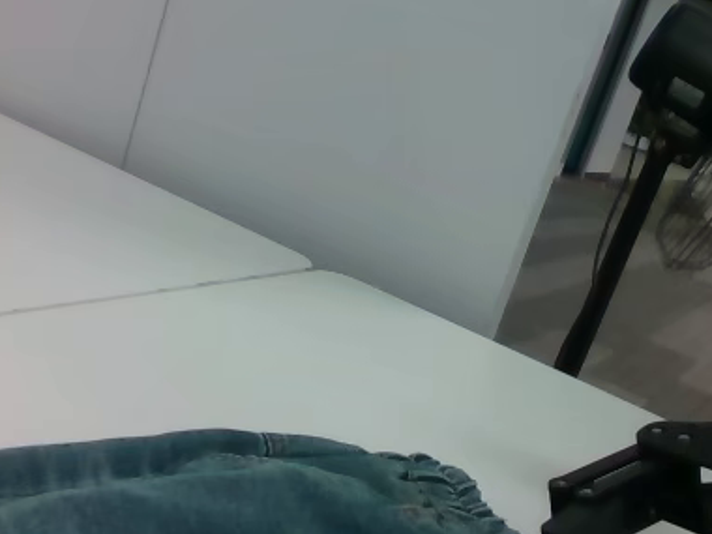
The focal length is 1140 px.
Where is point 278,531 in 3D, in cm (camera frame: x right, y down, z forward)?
(-2.8, 9.7, 41.8)

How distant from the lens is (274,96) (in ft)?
3.275

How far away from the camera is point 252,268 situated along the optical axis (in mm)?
856

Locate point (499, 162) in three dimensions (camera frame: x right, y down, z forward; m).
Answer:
(0.116, -0.085, 0.926)

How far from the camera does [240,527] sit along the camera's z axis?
0.407 meters

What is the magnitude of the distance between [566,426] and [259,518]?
362 millimetres

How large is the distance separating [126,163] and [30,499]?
72.4cm

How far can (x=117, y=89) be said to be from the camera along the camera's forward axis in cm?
105.8

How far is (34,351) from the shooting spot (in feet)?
1.905

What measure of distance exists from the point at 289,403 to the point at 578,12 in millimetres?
437

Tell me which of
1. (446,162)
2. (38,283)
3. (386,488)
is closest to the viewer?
(386,488)

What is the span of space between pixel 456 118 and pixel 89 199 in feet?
0.993

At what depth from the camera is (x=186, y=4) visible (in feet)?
3.361

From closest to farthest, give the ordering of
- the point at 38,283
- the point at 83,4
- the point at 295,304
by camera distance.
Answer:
the point at 38,283, the point at 295,304, the point at 83,4

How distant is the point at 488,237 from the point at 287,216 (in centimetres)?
18.2

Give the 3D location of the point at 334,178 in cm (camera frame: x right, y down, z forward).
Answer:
(-1.9, -7.6, 98.3)

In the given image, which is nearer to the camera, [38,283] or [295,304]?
[38,283]

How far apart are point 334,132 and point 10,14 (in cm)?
35.3

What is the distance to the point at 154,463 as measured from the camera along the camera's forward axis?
0.460m

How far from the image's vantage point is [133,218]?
89.1 cm

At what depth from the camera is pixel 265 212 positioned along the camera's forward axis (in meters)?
1.011

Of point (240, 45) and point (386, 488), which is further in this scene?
point (240, 45)
